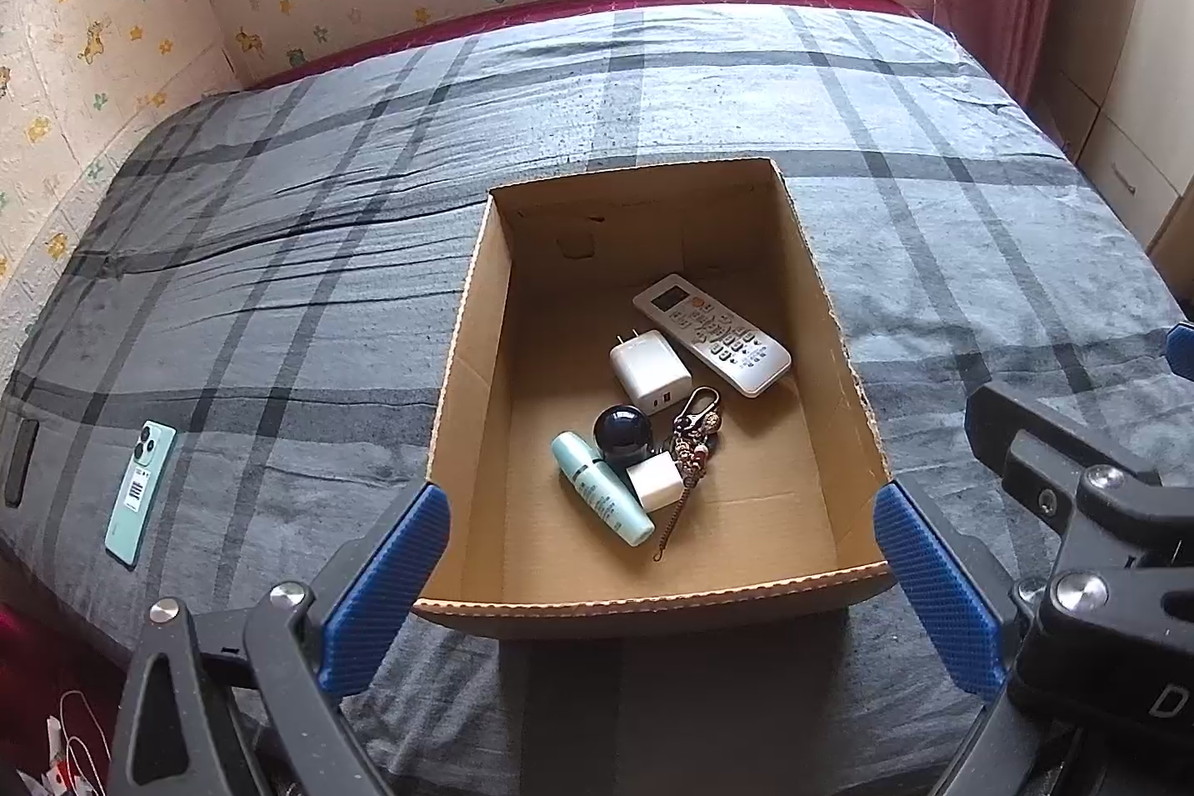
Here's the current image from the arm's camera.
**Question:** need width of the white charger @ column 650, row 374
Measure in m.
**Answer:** 0.044 m or so.

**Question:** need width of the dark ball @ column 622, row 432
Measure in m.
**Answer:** 0.037 m or so.

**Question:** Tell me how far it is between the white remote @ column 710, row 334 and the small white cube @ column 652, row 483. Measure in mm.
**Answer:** Roughly 123 mm.

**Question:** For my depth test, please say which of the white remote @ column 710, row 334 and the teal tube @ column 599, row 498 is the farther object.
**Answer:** The white remote sits farther back.

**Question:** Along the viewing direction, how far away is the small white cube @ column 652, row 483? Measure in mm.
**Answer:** Close to 302 mm.

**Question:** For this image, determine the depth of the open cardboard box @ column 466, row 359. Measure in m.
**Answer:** 0.279 m or so.

